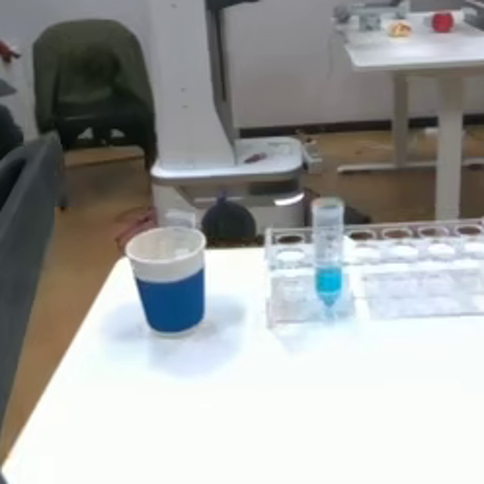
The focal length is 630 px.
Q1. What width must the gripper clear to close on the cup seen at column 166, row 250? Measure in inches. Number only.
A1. 2.5

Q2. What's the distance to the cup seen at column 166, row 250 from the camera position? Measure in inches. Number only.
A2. 24.6

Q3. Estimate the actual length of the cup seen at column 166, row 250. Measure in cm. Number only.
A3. 10.2

